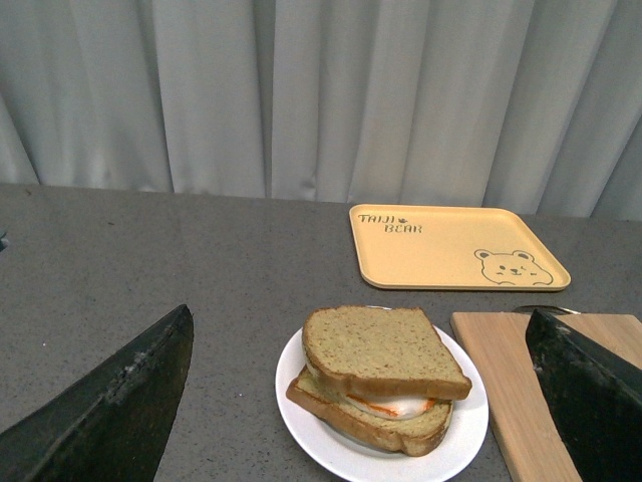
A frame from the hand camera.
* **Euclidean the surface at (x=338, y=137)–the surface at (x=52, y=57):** 472mm
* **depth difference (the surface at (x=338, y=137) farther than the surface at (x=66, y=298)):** 193mm
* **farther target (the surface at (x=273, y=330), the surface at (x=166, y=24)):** The surface at (x=166, y=24)
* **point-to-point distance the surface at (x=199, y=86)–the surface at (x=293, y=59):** 159mm
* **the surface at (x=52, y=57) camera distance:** 627mm
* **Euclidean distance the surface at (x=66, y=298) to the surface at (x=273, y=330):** 267mm
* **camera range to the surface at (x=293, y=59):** 612mm
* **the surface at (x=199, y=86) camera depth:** 641mm
